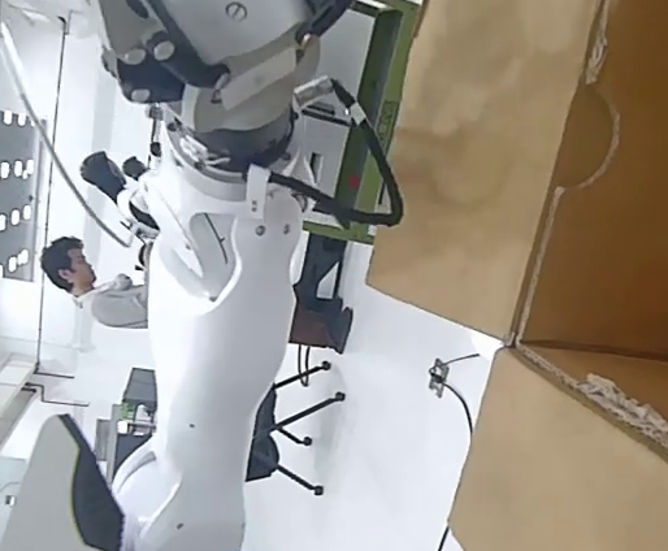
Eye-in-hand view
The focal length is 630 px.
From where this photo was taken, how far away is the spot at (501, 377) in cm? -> 33.3 cm.
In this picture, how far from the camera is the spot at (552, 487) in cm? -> 26.6 cm.
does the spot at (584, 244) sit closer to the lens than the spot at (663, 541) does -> Nope.
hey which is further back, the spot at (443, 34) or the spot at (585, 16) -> The spot at (443, 34).
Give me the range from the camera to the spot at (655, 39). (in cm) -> 31.6 cm.
